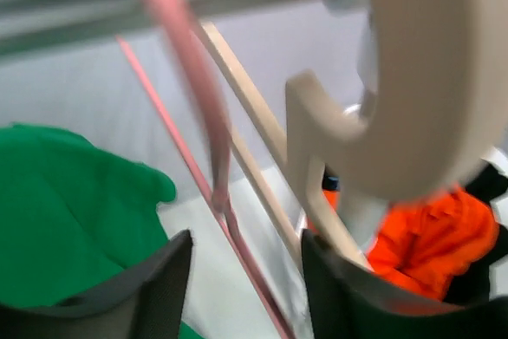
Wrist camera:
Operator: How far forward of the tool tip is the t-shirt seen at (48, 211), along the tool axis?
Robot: 6.9cm
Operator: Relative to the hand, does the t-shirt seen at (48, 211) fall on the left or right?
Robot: left
